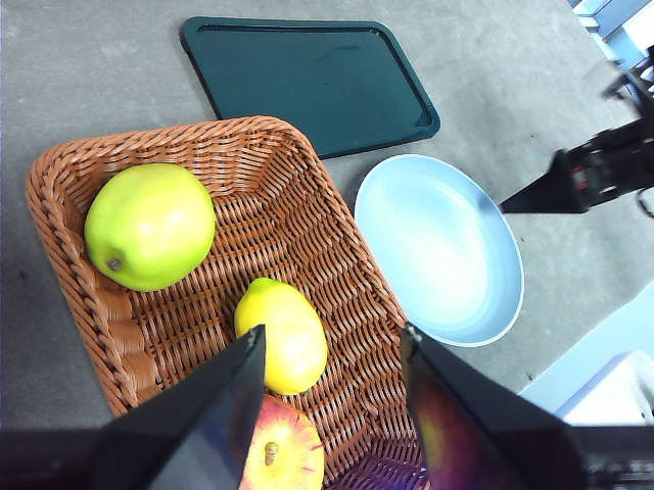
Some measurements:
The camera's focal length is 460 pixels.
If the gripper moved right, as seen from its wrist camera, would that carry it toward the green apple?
No
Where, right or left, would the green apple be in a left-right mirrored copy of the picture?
Right
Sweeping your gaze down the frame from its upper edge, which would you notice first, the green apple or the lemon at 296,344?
The green apple
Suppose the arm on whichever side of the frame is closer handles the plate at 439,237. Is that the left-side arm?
No
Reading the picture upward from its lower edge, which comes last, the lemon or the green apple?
The green apple
